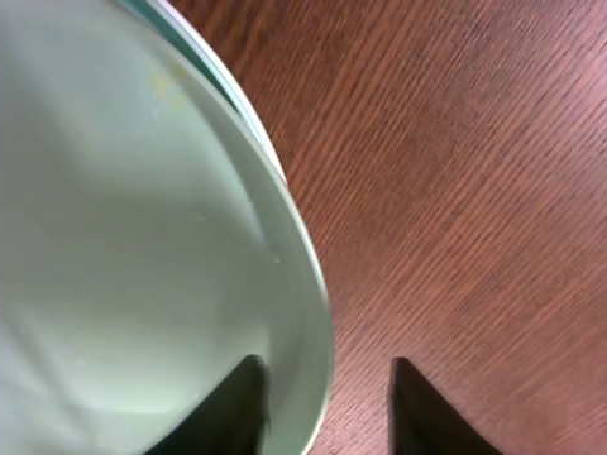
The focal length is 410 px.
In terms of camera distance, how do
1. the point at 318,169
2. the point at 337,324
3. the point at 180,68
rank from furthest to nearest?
the point at 337,324 > the point at 318,169 > the point at 180,68

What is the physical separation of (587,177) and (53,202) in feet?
0.541

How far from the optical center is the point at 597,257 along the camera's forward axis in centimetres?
12.8

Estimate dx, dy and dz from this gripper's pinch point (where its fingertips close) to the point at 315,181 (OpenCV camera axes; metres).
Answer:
(-0.001, -0.049, 0.036)

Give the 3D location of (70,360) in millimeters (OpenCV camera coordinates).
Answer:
(-86, 49, 155)

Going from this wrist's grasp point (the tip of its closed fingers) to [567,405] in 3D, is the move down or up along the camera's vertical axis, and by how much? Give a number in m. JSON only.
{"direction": "down", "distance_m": 0.037}

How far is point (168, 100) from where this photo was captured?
11.3 cm

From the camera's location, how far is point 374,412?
0.586ft

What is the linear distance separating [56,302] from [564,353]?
0.186 meters

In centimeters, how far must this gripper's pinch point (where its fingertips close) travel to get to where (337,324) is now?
6.3

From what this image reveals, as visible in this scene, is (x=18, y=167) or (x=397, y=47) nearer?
(x=397, y=47)

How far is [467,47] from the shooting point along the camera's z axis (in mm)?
106

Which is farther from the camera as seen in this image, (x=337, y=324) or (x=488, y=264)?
(x=337, y=324)

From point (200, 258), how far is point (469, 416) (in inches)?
5.23

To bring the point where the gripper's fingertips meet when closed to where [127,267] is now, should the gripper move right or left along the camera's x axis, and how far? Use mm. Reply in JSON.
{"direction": "left", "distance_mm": 63}

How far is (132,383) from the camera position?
154 millimetres

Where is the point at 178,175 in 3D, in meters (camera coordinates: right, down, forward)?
(-0.036, -0.015, 0.122)

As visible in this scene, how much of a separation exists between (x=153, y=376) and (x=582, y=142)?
160 millimetres

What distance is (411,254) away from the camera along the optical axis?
0.138m

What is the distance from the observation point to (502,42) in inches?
4.09

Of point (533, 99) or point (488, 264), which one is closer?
point (533, 99)

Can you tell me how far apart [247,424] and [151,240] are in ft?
0.241

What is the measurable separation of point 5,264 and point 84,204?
0.136 ft

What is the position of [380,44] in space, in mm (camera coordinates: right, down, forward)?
(21, -49, 109)

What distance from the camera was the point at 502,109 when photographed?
112 millimetres

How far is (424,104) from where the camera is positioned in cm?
11.4

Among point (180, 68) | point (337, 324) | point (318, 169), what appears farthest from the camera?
point (337, 324)
